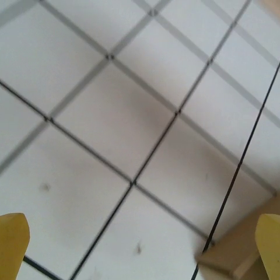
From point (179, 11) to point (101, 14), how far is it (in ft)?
0.386

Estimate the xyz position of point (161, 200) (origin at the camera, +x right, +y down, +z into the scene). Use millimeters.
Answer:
(21, 61, 230)

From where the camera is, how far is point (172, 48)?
0.975 ft

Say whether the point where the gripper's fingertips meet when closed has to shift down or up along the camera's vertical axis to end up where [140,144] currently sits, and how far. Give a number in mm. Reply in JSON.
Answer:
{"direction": "up", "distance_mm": 30}

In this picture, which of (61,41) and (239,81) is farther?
(239,81)

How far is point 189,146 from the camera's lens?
0.262 m

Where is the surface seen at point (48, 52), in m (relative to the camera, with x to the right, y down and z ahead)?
(-0.093, -0.089, 0.233)

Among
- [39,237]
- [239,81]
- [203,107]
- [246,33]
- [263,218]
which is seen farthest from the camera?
[246,33]

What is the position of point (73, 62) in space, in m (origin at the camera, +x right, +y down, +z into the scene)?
(-0.069, -0.081, 0.240)

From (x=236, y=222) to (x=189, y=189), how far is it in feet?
0.224

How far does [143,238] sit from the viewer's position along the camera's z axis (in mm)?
213

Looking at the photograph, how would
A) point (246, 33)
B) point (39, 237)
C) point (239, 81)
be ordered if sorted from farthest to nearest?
1. point (246, 33)
2. point (239, 81)
3. point (39, 237)

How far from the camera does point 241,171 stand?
0.913 ft

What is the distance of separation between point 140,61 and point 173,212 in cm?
17.3

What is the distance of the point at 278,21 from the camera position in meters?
0.409

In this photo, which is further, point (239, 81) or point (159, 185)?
point (239, 81)

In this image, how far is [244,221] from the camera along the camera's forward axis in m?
0.256

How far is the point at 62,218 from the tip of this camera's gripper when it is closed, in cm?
12.3

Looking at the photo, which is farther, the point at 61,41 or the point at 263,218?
the point at 61,41

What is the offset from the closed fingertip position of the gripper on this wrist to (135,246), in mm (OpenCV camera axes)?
(-5, 62, 114)

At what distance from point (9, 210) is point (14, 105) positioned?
0.296 ft

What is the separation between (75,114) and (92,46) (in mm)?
83

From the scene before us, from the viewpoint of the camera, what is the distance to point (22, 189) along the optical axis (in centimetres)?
18.8

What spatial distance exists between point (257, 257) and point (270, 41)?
13.66 inches

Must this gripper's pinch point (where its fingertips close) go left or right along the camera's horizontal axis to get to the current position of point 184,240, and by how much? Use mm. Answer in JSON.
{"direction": "right", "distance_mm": 43}

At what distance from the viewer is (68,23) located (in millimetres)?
252

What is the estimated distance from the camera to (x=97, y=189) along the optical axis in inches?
8.30
